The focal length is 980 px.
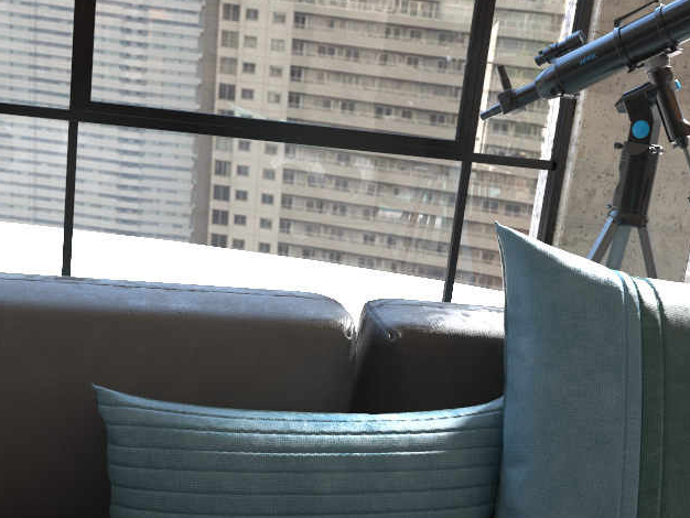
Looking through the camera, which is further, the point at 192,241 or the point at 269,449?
the point at 192,241

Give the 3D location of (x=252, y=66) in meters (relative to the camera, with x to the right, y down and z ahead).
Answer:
(-0.26, -0.54, 2.79)

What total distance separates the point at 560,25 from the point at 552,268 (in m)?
1.87

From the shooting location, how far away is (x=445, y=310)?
57.6 inches

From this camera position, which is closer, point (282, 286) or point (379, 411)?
point (379, 411)

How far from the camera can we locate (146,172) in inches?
110

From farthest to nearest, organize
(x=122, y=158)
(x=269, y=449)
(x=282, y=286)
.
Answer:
(x=282, y=286), (x=122, y=158), (x=269, y=449)

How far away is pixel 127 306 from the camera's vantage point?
1.29 metres

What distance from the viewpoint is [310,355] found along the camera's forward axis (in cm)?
132

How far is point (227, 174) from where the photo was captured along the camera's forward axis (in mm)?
2839

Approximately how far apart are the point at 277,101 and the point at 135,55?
1.35ft

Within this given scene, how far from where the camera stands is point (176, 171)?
110 inches

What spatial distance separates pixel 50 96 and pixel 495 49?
1284 millimetres

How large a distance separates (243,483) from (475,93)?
79.6 inches

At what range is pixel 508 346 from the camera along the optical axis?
1.29 m

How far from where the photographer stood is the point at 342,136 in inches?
113

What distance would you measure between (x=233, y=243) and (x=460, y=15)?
94cm

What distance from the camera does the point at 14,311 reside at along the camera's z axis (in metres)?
1.24

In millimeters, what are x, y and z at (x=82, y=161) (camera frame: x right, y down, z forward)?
(-728, -269, 2740)

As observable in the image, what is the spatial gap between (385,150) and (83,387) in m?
1.81

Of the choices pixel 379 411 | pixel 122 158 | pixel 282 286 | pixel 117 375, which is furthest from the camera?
pixel 282 286

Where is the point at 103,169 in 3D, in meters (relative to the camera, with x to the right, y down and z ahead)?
(-0.67, -0.25, 2.76)

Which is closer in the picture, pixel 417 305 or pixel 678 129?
pixel 417 305
